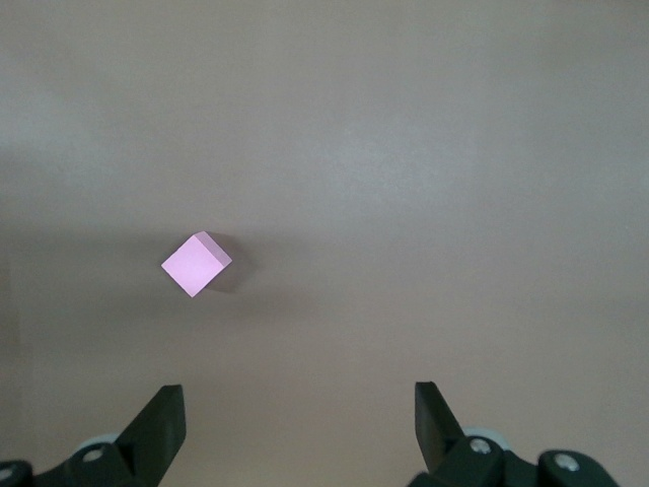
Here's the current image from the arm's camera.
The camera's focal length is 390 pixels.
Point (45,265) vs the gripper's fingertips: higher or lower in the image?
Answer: higher
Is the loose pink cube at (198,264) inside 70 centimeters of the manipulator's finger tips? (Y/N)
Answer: Y
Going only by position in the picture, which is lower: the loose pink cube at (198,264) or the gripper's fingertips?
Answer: the gripper's fingertips
